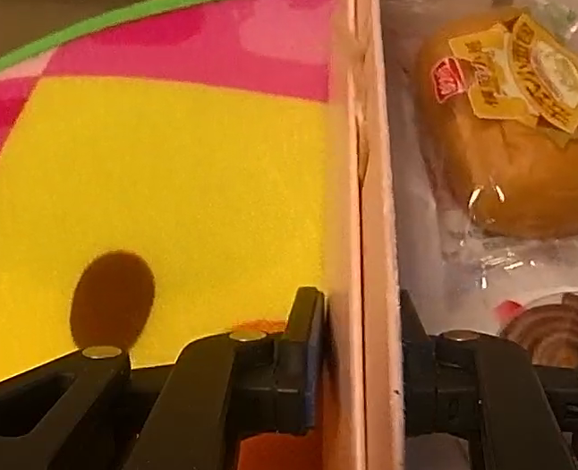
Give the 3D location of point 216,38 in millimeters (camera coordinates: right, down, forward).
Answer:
(-27, -71, 235)

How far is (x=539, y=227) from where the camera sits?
0.18m

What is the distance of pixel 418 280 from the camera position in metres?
0.17

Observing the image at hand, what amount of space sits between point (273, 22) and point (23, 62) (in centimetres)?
9.6

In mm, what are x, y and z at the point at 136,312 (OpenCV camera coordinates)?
(-39, 20, 169)

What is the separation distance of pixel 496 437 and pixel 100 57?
19.9 centimetres

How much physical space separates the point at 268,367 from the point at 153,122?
12.9cm

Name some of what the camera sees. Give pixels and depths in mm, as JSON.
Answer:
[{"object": "wrapped bun", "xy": [515, 134], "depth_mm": 174}, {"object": "wrapped swirl lollipop", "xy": [570, 329], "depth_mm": 159}, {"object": "colourful mat", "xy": [167, 163], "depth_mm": 199}]

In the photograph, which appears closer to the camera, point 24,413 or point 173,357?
point 24,413

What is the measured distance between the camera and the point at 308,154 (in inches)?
8.06

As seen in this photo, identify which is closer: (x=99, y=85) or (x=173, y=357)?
(x=173, y=357)

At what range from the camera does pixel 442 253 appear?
0.18 metres

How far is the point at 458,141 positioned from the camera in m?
0.18

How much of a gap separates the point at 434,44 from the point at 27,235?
0.13 metres

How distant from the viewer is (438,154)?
189 mm

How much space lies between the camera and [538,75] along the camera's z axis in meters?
0.18

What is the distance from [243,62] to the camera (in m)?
0.23
